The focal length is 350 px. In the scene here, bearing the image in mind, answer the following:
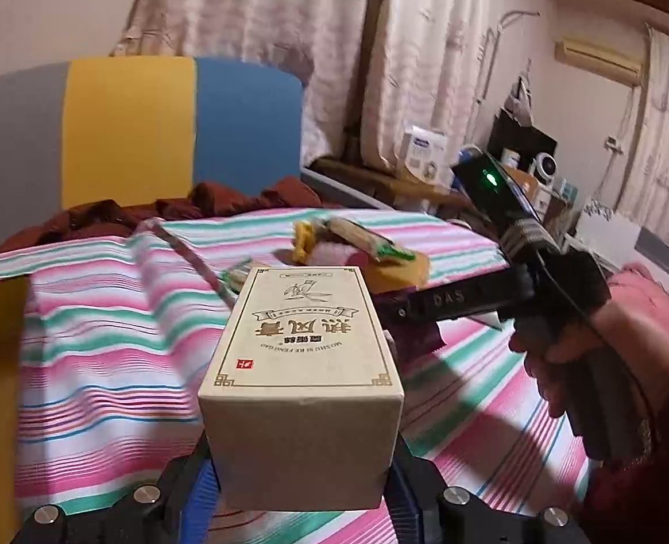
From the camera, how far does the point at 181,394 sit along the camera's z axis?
0.21 meters

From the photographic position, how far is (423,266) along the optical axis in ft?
1.27

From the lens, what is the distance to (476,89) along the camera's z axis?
1773 mm

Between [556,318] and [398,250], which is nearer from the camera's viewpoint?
[556,318]

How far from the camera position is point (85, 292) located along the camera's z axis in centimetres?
27.9

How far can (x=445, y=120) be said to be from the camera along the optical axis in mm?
1623

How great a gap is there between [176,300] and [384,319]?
0.18 m

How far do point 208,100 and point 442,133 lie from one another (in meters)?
0.84

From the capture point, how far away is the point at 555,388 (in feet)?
0.62

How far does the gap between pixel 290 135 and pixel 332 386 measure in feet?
3.76

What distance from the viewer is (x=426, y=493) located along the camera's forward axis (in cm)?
7.3

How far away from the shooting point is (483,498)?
6.81 inches

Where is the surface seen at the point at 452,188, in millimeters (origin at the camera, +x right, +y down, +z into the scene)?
(685, -498, 1940)

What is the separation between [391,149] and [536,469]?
1264mm

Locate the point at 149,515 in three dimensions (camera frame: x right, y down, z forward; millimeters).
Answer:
(-41, 52, 56)

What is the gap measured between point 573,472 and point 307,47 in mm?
1347

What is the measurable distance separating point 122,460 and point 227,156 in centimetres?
97.4

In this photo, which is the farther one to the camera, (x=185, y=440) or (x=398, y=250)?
(x=398, y=250)

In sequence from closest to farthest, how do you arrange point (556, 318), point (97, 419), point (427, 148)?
point (97, 419)
point (556, 318)
point (427, 148)

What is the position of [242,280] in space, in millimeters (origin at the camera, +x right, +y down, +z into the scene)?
(-89, 7, 333)

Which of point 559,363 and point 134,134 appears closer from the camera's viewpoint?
point 559,363

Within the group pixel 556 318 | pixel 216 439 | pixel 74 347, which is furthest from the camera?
pixel 74 347

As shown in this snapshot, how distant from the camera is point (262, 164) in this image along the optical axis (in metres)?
1.07
